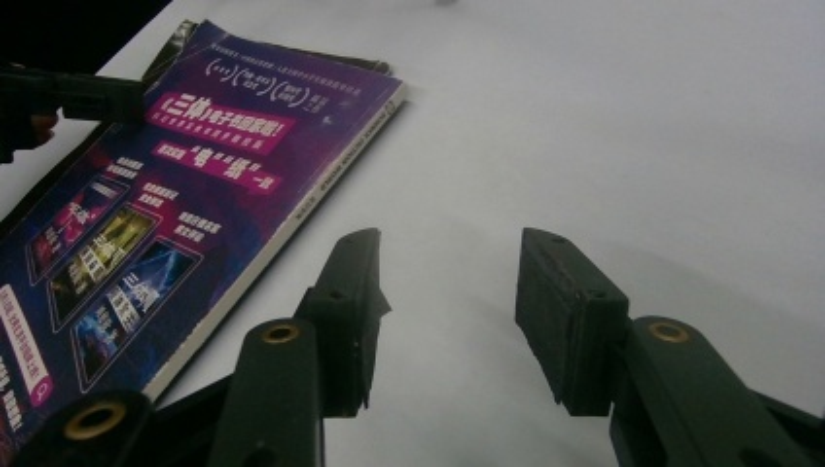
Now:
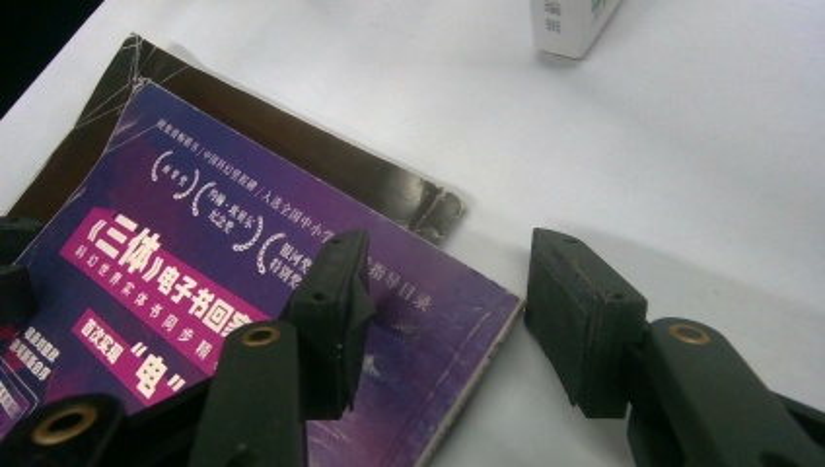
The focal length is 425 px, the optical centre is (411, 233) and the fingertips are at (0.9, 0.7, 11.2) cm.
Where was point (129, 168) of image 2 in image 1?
[190, 70]
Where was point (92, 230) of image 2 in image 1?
[164, 104]
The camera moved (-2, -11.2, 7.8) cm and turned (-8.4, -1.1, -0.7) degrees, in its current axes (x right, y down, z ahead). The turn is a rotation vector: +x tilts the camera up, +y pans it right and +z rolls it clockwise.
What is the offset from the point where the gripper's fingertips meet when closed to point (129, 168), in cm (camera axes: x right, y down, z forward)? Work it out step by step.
Same point in image 1: (190, 70)
Lens distortion: small
Without the rotation = (190, 70) rotated by (8.4, 1.1, 0.7) degrees = (187, -7)
Disparity in y = -7 - 168 = -175 px
Pixels from centre = -7 - 233 = -240 px
Depth = (focal length * move down - pixels from centre * move ahead) / disparity = (425 * (-11.2) - (-240) * 7.8) / (-175) = (-4760 - (-1872)) / (-175) = -2888 / (-175) = 16.5 cm
Right of the camera ≈ -11.1 cm
Down from the camera ≈ -2.6 cm
From the fingertips = (right, down, depth) - fingertips = (-11.1, -2.6, 16.5) - (0.9, 0.7, 11.2) = (-12.0, -3.3, 5.3) cm
Between the fingers? no
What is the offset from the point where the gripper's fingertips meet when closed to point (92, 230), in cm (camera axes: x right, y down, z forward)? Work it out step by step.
Same point in image 1: (164, 104)
Lens distortion: small
Without the rotation = (164, 104) rotated by (8.4, 1.1, 0.7) degrees = (163, 31)
Disparity in y = 31 - 230 = -199 px
Pixels from centre = 31 - 233 = -202 px
Depth = (focal length * move down - pixels from centre * move ahead) / disparity = (425 * (-11.2) - (-202) * 7.8) / (-199) = (-4760 - (-1575.6)) / (-199) = -3184.4 / (-199) = 16.0 cm
Right of the camera ≈ -12.2 cm
Down from the camera ≈ -0.1 cm
From the fingertips = (right, down, depth) - fingertips = (-12.2, -0.1, 16.0) - (0.9, 0.7, 11.2) = (-13.1, -0.8, 4.8) cm
Between the fingers? no
